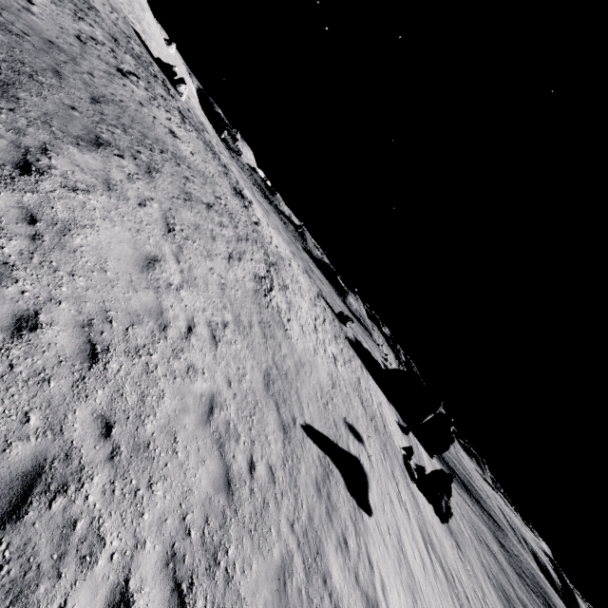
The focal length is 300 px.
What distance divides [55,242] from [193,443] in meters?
4.86

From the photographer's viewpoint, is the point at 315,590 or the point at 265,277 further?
the point at 265,277

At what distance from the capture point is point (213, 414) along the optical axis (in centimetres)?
750

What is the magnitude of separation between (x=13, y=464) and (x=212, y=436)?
3.83m

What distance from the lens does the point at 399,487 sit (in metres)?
22.6

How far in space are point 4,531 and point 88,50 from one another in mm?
16155

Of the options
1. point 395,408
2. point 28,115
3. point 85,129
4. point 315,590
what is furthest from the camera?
point 395,408

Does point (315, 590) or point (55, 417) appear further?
point (315, 590)

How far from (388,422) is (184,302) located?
30.0 m

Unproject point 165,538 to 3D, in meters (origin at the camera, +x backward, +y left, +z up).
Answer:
(-4.91, 2.23, -3.78)

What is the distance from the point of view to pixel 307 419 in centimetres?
1312

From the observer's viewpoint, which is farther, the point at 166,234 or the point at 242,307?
the point at 242,307

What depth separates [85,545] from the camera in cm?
391

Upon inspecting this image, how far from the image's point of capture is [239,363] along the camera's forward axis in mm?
10133

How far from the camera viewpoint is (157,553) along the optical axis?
467 cm

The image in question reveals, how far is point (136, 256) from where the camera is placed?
7.89 metres

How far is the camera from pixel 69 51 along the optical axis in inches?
414

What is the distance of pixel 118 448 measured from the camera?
4934mm

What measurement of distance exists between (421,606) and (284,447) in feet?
39.5

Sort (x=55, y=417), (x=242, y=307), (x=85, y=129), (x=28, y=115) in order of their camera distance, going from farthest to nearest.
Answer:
(x=242, y=307) → (x=85, y=129) → (x=28, y=115) → (x=55, y=417)

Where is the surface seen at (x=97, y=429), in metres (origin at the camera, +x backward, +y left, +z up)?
(-4.79, 3.25, -1.98)

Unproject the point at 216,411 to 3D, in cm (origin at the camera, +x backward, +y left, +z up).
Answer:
(-766, 222, -272)

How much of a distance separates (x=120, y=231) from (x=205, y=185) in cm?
954
